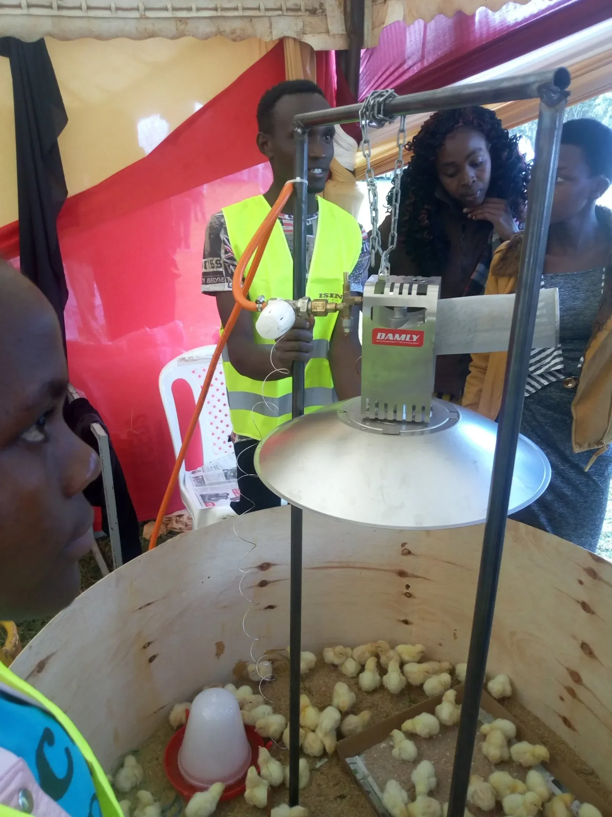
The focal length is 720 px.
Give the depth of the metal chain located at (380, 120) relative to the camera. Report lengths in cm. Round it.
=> 128
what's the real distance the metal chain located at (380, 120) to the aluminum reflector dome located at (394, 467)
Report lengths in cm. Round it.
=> 62
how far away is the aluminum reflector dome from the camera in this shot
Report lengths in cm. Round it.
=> 113
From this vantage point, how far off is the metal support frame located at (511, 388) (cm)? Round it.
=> 114
